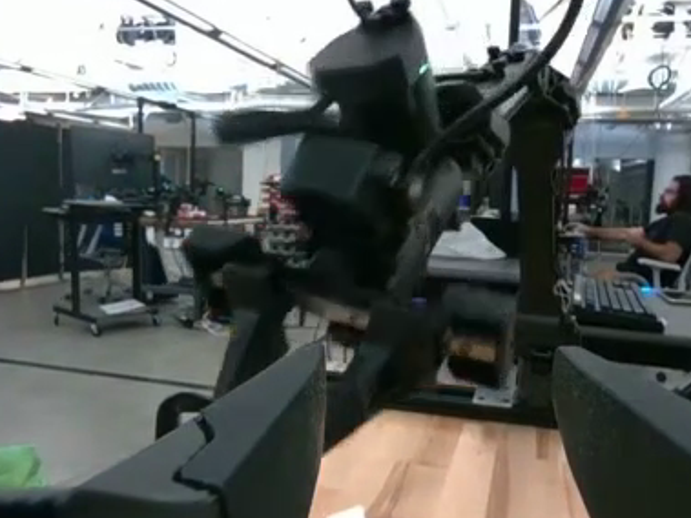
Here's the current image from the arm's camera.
> the depth at the spot at pixel x=595, y=458? I need it in mm. Just the number.
86
> How far off is the spot at pixel x=648, y=323 from whoever took this picture? I need it in mm. Just the number.
964
> From the spot at pixel x=595, y=458, how far is the spot at pixel x=82, y=26? I need it in mm. Just the number.
6128
> Could you tell me how far apart the spot at pixel x=265, y=393 and the spot at pixel x=139, y=239 really are? I need it in mm. Just the number.
4763
> Find which of the spot at pixel x=265, y=393 and the spot at pixel x=82, y=26 lies farther from the camera.
spot at pixel x=82, y=26
> How far apart, point to point, are the spot at pixel x=648, y=323 and the spot at pixel x=371, y=183? I need it in mm. Just the number.
874
